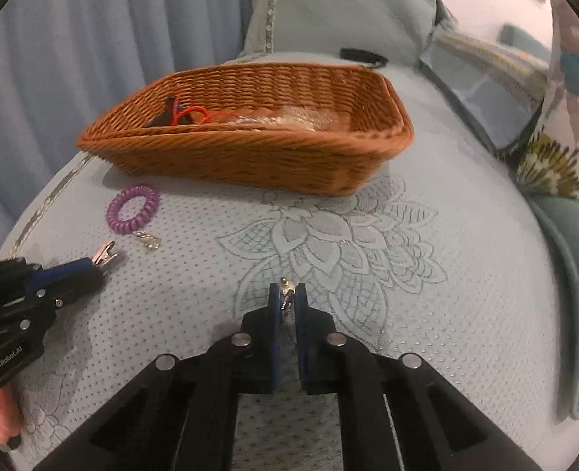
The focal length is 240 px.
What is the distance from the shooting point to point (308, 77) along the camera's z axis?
9.43 inches

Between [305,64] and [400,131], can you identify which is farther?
[305,64]

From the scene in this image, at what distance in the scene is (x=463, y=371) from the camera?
9.5 cm

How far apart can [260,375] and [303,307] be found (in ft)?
0.131

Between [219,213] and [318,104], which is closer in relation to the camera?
[219,213]

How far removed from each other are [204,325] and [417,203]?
0.176m

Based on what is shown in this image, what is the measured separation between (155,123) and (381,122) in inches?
7.24

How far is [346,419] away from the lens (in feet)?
0.165

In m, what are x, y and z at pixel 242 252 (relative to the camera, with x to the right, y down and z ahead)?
(-0.029, 0.010, 0.149)

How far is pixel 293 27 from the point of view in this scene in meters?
0.738

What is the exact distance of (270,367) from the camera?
6.8cm

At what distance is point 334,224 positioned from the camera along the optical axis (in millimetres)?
161

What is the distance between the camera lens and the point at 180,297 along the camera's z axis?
0.129 meters

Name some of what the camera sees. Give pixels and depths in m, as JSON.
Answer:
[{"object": "brown wicker basket", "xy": [248, 162], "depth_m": 0.153}, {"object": "coil", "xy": [132, 210], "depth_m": 0.178}]

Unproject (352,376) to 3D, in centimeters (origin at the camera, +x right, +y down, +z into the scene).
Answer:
(1.8, 4.1, 6.1)

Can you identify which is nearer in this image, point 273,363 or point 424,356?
point 273,363

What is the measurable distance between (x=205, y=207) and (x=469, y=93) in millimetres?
572

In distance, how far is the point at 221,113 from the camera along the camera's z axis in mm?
265
